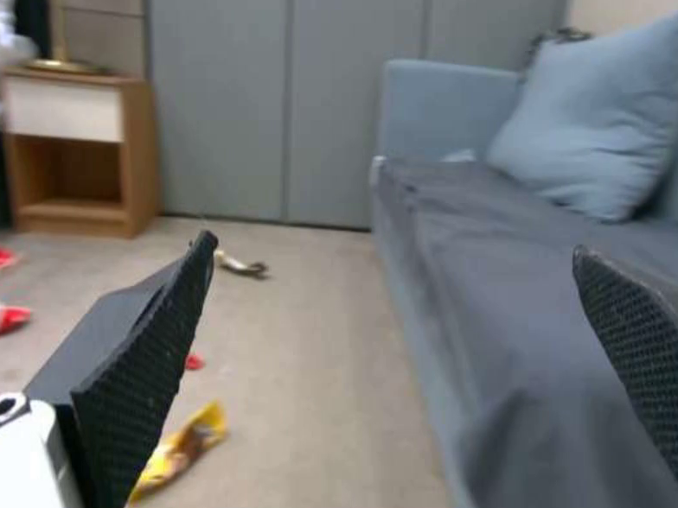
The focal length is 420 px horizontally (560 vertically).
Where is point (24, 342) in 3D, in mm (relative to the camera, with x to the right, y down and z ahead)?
(-708, 151, 983)

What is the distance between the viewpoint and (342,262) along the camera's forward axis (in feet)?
5.033

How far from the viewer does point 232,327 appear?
1.092 metres

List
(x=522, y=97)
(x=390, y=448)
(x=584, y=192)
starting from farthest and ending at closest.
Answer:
(x=522, y=97) → (x=584, y=192) → (x=390, y=448)

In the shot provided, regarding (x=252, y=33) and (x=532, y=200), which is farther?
(x=252, y=33)

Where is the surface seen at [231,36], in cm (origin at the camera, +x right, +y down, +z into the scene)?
(-42.5, -65.0, 171.3)

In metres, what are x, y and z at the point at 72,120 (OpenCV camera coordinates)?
(-0.889, -0.335, 1.459)

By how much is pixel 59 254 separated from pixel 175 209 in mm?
513

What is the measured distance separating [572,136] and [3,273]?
1.609m

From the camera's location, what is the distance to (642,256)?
0.740 metres

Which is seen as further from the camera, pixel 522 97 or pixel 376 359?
pixel 522 97

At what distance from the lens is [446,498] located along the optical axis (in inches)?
25.59

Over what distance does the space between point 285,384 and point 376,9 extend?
4.199ft

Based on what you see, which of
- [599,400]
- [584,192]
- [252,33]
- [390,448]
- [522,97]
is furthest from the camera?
[252,33]

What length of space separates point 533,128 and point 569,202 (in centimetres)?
27.2

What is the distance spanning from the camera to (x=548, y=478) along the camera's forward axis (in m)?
0.380

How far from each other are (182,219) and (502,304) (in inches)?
62.64

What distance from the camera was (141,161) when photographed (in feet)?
5.339

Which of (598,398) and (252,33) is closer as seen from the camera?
(598,398)

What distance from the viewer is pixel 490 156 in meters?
1.396

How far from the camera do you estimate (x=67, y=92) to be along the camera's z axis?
143.9 centimetres

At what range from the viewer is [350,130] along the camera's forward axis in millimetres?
1807

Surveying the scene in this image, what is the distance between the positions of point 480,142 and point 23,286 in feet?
5.028
